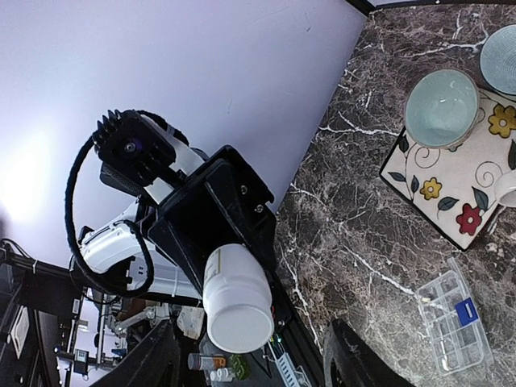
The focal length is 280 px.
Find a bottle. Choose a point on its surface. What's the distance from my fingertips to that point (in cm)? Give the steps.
Where the fingertips would meet: pixel (251, 334), depth: about 9.4 cm
Bottle: pixel (236, 298), depth: about 10.8 cm
Ahead = object depth - fingertip depth = 10.8 - 9.4 = 1.4 cm
Right of the fingertips: about -0.6 cm
Down from the fingertips: about -0.9 cm
Distance = sqrt(ahead^2 + right^2 + down^2) = sqrt(1.4^2 + (-0.6)^2 + (-0.9)^2) = 1.8 cm
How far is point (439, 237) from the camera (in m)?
0.322
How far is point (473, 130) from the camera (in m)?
0.291
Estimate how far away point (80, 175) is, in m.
0.594
